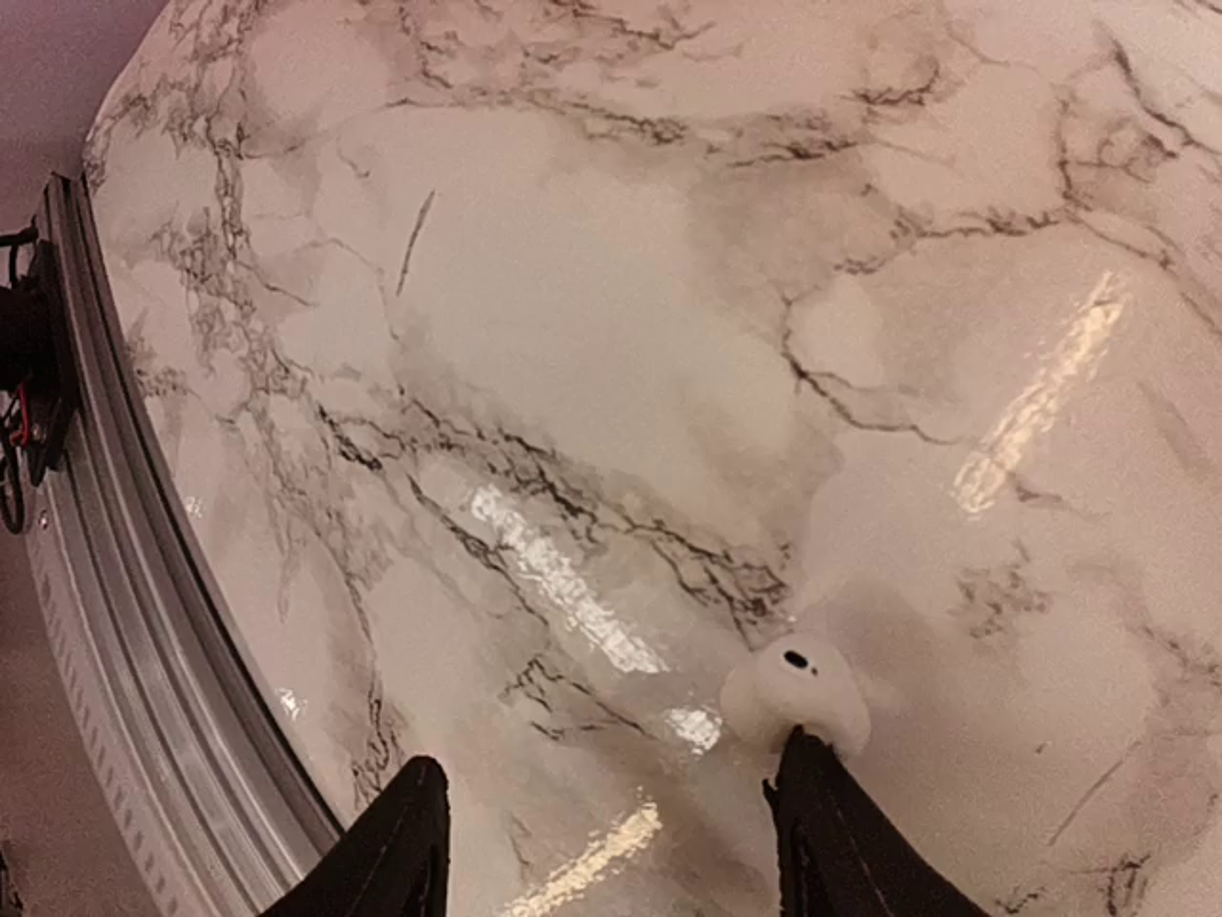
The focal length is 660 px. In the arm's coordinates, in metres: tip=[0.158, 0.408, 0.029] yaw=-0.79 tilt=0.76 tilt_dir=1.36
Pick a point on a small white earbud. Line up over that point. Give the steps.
Small white earbud: at (795, 682)
Where the gripper would land: (657, 751)
Error right in the image ~ 0.025 m
Error up in the image ~ 0.014 m
Image right, in the arm's axes = (cos(yaw), sin(yaw)) = (cos(-0.79), sin(-0.79)) = (0.704, -0.710)
Image up, in the arm's axes = (-sin(yaw), cos(yaw)) = (0.710, 0.704)
Move = error right * image right + error up * image up = 0.025 * (0.704, -0.710) + 0.014 * (0.710, 0.704) = (0.028, -0.008) m
Goal = tip + move = (0.158, 0.408) + (0.028, -0.008) = (0.186, 0.400) m
Distance to move = sqrt(0.028**2 + (-0.008)**2) = 0.029 m
Lined up before the move (within 0.02 m)? 0.029 >= 0.02, so no
